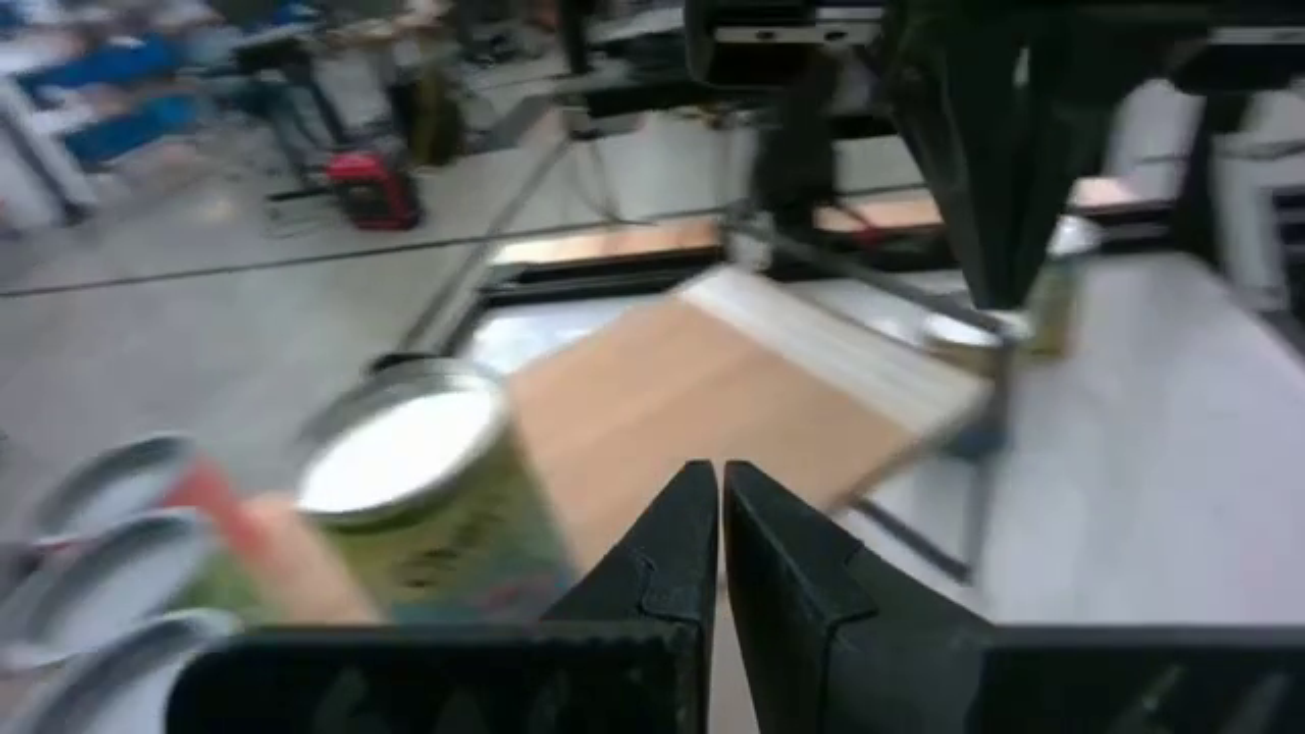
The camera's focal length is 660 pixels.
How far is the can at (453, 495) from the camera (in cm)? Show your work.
Physical size ≈ 5.6 cm
Opposite edges: (334, 543), (529, 466)
Size in pixels = √((529 − 334)² + (543 − 466)²) = 210 px
Depth = focal length × physical size / size in pixels = 660 × 5.6 / 210 = 17.6 cm
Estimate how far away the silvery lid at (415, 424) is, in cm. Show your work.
Physical size ≈ 6.3 cm
Opposite edges: (299, 503), (490, 375)
Size in pixels = √((490 − 299)² + (503 − 375)²) = 230 px
Depth = focal length × physical size / size in pixels = 660 × 6.3 / 230 = 18.1 cm
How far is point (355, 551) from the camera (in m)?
0.177
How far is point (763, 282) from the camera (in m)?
0.417
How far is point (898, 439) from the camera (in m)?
0.285
